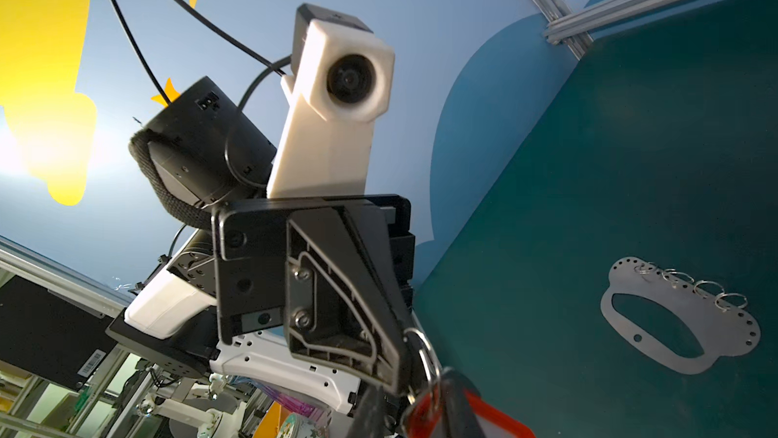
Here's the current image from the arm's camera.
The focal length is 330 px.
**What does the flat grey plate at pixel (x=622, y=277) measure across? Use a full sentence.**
The flat grey plate at pixel (x=622, y=277) is approximately 85 mm in width.

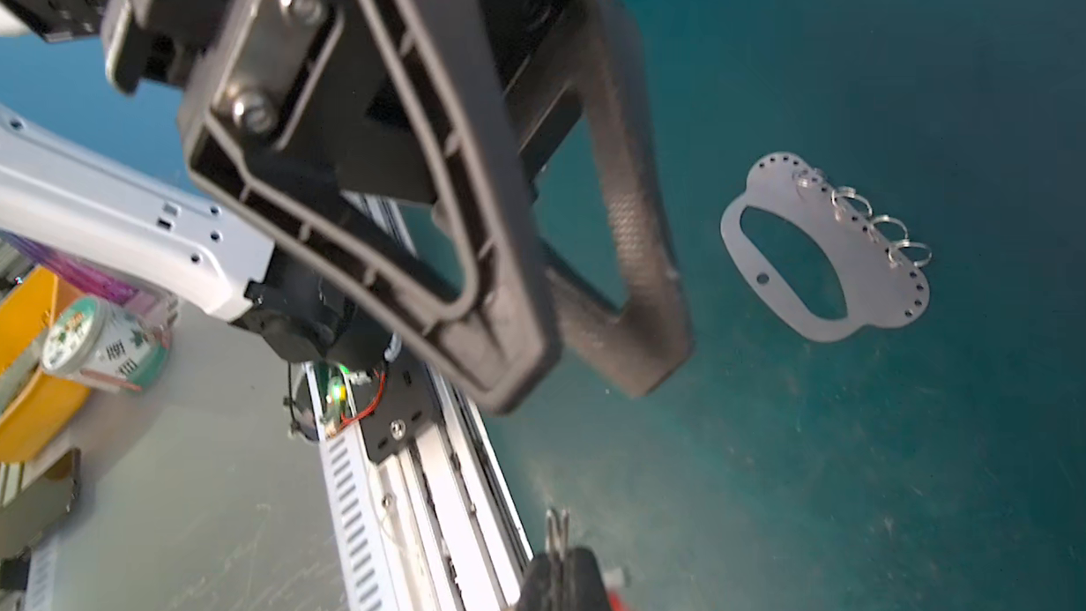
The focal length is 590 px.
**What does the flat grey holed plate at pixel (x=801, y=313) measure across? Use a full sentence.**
The flat grey holed plate at pixel (x=801, y=313) is approximately 96 mm in width.

